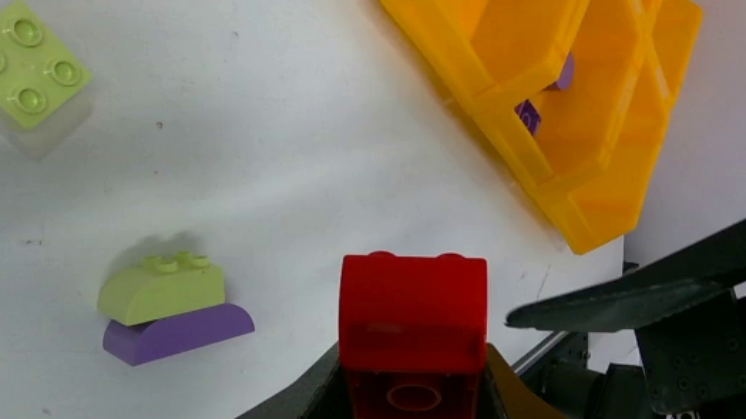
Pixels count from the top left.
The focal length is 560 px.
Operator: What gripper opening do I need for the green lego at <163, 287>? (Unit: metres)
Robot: About 0.03 m.
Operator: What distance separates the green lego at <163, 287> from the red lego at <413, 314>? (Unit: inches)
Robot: About 7 in.
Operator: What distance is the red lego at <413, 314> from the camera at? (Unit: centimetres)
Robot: About 11 cm.
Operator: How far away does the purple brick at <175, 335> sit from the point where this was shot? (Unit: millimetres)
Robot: About 258 mm.
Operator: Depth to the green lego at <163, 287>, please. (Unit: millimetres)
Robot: About 250 mm.
